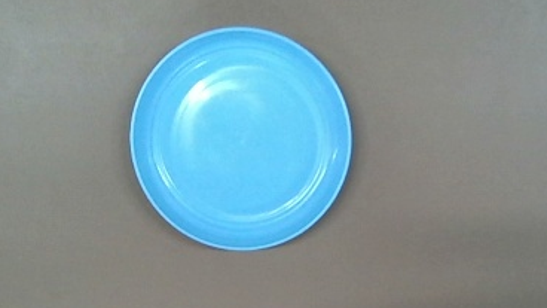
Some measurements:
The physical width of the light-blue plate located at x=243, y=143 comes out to 8 inches.
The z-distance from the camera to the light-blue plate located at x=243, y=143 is 21 inches.
